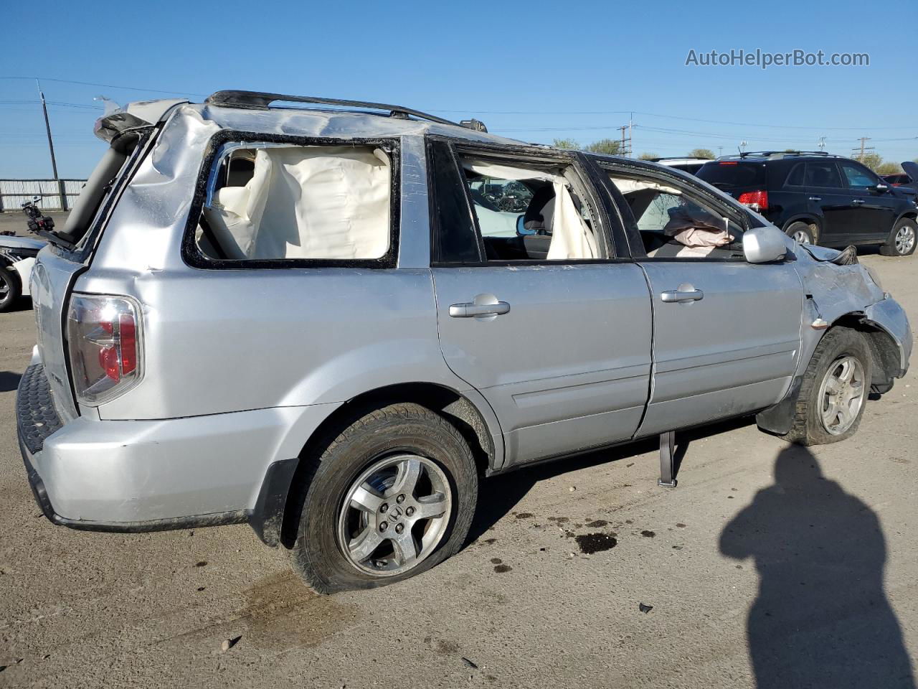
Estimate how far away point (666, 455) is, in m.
4.031
